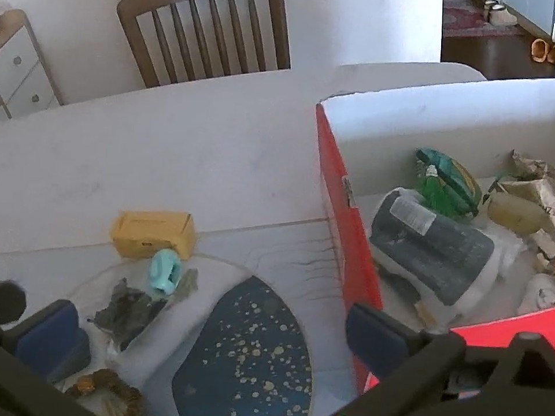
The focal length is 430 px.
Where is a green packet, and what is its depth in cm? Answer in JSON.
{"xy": [450, 190], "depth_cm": 29.8}
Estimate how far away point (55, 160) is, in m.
0.561
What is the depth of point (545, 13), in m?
1.834
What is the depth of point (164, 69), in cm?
124.4
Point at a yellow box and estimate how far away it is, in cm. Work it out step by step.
Location: (138, 234)
Edge pixels: (110, 234), (195, 236)
Span in pixels = √((195 − 110)² + (236 − 234)²) = 85 px
Physical span ≈ 7.9 cm
Distance = focal length × physical span ÷ span in pixels = 430 × 7.9 ÷ 85 = 40.0 cm
